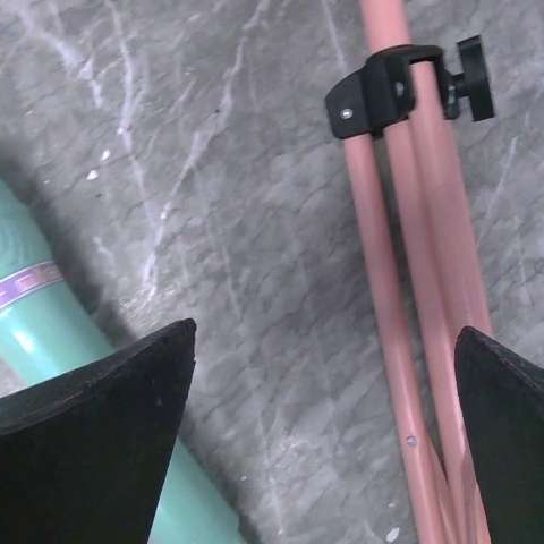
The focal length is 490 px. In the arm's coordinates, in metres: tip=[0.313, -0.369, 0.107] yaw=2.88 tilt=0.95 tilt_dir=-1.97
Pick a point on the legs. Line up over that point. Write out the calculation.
Legs: pixel (421, 282)
Going straight down, the gripper lands at: (294, 319)
Error right in the image ≈ 0.051 m
Error up in the image ≈ 0.018 m
Image right, in the arm's axes = (cos(yaw), sin(yaw)) = (cos(2.88), sin(2.88)) = (-0.966, 0.259)
Image up, in the arm's axes = (-sin(yaw), cos(yaw)) = (-0.259, -0.966)
Move = error right × image right + error up × image up = 0.051 × (-0.966, 0.259) + 0.018 × (-0.259, -0.966) = (-0.054, -0.004) m
Target = tip + move = (0.313, -0.369) + (-0.054, -0.004) = (0.259, -0.373) m
Length of the move = √((-0.054)² + (-0.004)²) = 0.054 m
Already lined up (within 0.02 m)? 0.054 ≥ 0.02, so no
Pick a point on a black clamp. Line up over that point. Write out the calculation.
Black clamp: pixel (396, 91)
Going straight down, the gripper lands at: (294, 319)
Error right in the image ≈ 0.033 m
Error up in the image ≈ 0.093 m
Image right, in the arm's axes = (cos(yaw), sin(yaw)) = (cos(2.88), sin(2.88)) = (-0.966, 0.259)
Image up, in the arm's axes = (-sin(yaw), cos(yaw)) = (-0.259, -0.966)
Move = error right × image right + error up × image up = 0.033 × (-0.966, 0.259) + 0.093 × (-0.259, -0.966) = (-0.056, -0.081) m
Target = tip + move = (0.313, -0.369) + (-0.056, -0.081) = (0.257, -0.450) m
Length of the move = √((-0.056)² + (-0.081)²) = 0.098 m
Already lined up (within 0.02 m)? 0.098 ≥ 0.02, so no
